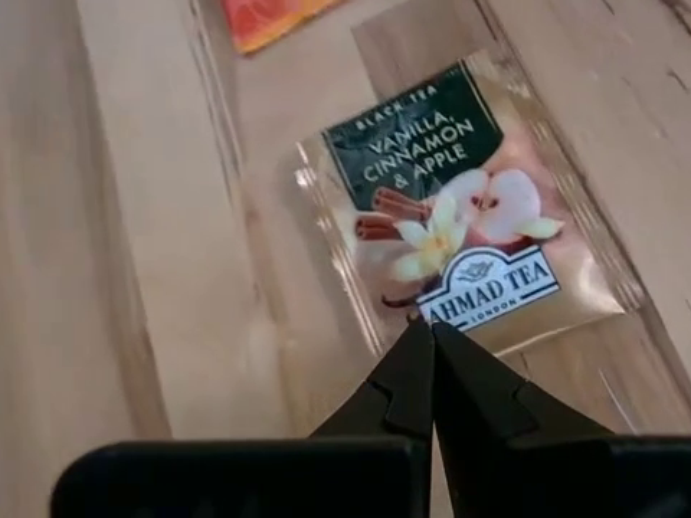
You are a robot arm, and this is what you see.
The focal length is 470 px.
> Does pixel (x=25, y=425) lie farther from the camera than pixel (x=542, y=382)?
yes
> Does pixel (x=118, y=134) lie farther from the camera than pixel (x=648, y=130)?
yes
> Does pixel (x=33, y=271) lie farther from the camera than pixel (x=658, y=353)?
yes
